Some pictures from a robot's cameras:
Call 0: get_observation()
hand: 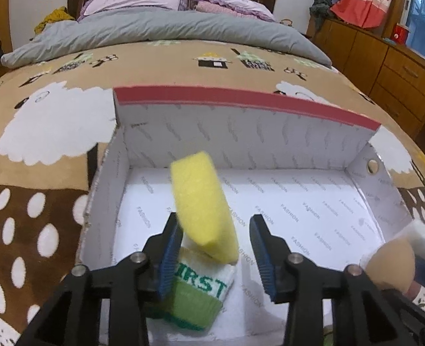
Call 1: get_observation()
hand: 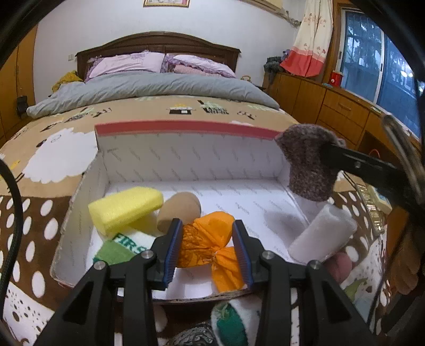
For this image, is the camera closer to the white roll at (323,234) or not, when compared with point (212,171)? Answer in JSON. {"answer": true}
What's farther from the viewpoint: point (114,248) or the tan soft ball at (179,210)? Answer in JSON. {"answer": "tan soft ball at (179,210)"}
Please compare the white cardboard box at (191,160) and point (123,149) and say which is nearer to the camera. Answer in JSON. {"answer": "point (123,149)"}
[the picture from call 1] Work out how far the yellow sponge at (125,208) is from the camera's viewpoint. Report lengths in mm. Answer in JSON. {"answer_mm": 128}
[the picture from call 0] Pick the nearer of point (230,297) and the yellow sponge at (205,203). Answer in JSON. {"answer": "yellow sponge at (205,203)"}
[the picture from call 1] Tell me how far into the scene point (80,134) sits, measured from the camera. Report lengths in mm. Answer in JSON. {"answer_mm": 335}
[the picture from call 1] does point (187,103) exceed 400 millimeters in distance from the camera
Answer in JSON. {"answer": true}
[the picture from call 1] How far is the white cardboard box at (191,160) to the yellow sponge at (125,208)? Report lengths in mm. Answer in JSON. {"answer_mm": 112}
